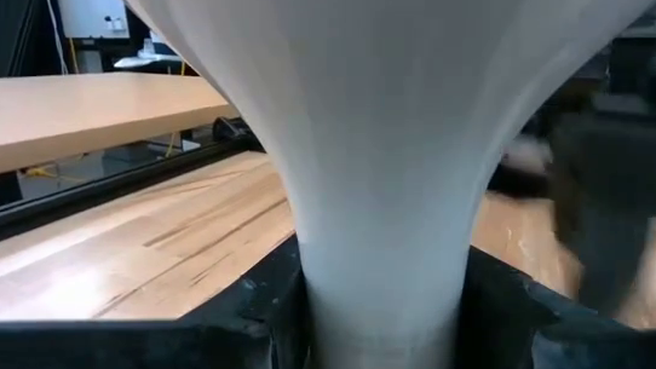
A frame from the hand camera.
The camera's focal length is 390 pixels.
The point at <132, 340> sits 4 cm from the camera.
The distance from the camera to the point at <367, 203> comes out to 6 cm.
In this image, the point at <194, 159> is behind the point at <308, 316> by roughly 36 cm.
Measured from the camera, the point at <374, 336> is 7 cm away.
